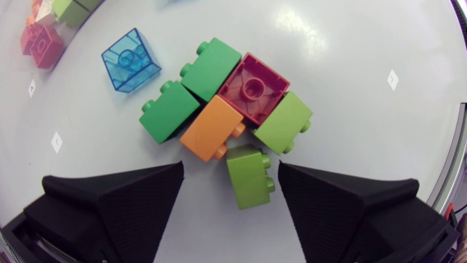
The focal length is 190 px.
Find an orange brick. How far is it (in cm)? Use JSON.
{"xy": [214, 127], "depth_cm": 9.6}
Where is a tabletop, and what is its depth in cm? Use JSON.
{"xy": [369, 34], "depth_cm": 12.9}
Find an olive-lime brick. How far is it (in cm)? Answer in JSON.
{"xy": [248, 175], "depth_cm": 9.8}
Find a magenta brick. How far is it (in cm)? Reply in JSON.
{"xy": [254, 86], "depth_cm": 11.0}
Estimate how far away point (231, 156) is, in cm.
10.4
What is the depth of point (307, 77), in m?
0.128
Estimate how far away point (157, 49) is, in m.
0.124
